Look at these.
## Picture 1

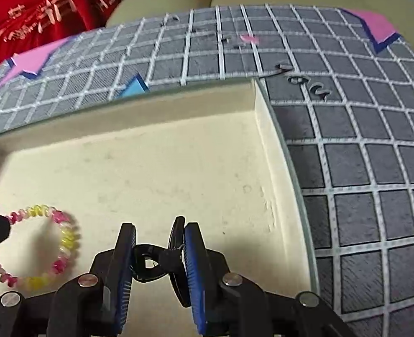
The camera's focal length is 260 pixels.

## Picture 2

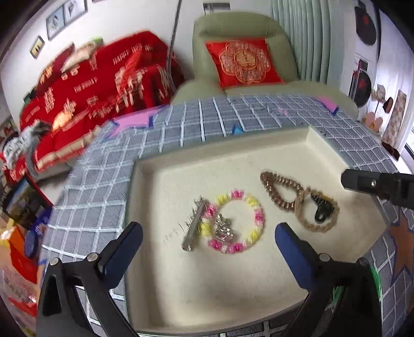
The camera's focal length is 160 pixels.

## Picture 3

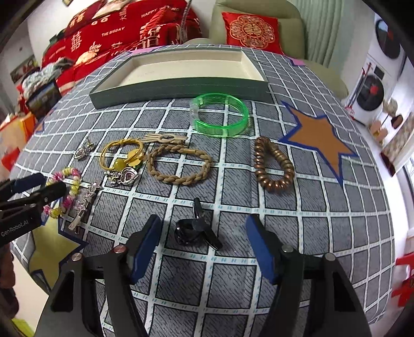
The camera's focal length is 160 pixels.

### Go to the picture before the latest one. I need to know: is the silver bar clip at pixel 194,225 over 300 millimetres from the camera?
no

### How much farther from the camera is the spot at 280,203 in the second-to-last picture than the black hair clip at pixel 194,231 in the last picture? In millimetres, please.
54

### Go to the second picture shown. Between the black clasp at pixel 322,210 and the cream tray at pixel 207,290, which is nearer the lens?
cream tray

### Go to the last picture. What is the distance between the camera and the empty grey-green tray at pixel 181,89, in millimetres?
202

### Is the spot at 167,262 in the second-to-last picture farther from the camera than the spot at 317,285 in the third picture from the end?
yes

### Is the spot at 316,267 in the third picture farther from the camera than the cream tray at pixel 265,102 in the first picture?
no

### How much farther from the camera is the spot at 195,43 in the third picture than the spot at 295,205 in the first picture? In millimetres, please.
497

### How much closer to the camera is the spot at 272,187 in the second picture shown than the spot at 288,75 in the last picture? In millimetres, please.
130

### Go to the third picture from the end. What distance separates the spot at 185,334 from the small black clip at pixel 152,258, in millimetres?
59

